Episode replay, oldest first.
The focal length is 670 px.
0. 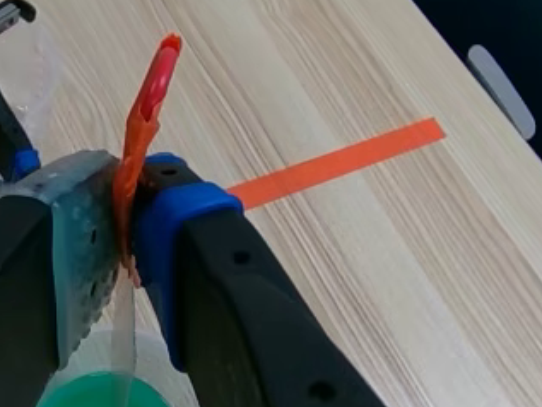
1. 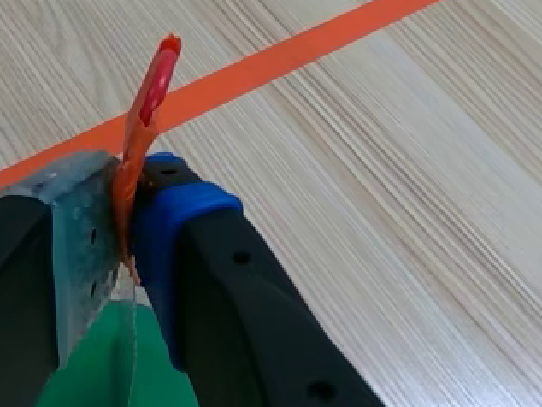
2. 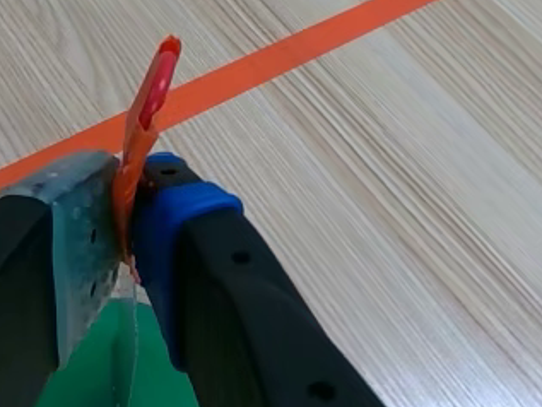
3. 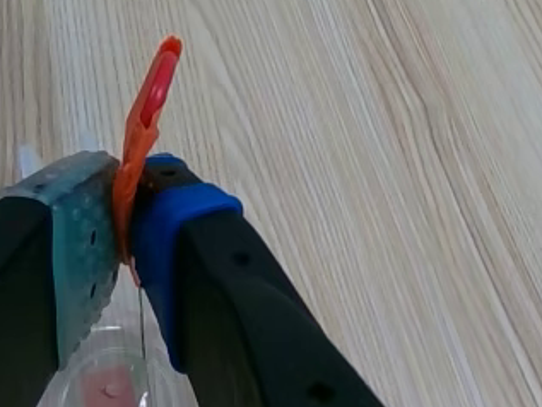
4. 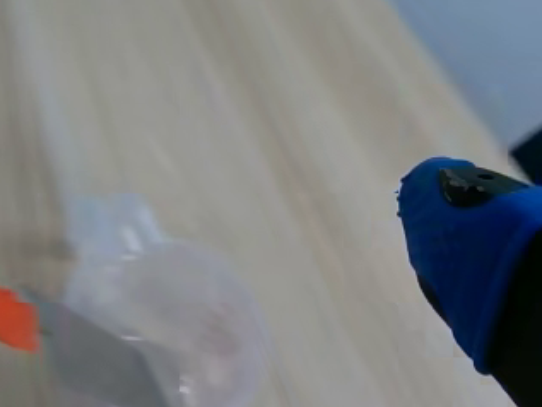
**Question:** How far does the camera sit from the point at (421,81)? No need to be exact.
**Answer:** 0.64 metres.

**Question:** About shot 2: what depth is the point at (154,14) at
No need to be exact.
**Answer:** 0.37 metres.

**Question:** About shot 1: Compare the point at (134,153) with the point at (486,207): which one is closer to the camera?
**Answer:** The point at (134,153).

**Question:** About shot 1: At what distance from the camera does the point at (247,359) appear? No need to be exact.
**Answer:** 0.07 metres.

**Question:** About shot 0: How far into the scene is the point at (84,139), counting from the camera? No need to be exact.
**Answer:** 0.45 metres.

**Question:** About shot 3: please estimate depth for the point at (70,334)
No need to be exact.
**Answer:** 0.11 metres.

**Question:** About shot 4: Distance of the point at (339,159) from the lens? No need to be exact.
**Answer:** 0.53 metres.

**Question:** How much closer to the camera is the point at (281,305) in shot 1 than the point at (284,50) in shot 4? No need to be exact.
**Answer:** 0.51 metres.

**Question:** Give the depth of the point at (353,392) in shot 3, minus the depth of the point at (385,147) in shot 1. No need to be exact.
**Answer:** -0.29 metres.

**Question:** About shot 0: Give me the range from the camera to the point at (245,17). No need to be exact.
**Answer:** 0.54 metres.

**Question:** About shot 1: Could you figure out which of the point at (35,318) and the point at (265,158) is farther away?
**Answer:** The point at (265,158).

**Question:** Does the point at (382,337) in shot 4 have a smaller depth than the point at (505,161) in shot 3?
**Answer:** No.

